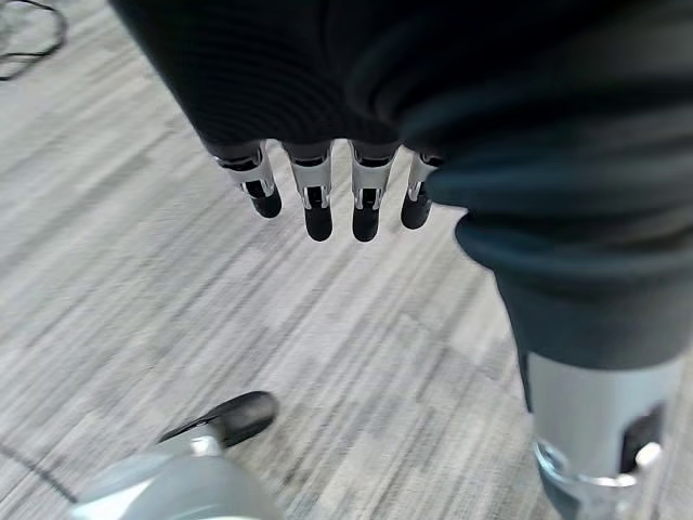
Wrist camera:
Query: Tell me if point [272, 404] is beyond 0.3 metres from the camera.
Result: Yes.
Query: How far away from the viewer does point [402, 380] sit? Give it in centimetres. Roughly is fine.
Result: Around 62 centimetres.
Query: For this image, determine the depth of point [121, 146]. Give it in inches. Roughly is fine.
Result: Around 24 inches.
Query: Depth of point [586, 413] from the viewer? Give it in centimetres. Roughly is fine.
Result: Around 6 centimetres.
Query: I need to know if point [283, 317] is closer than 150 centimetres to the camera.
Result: Yes.
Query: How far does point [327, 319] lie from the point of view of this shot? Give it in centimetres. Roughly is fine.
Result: Around 62 centimetres.
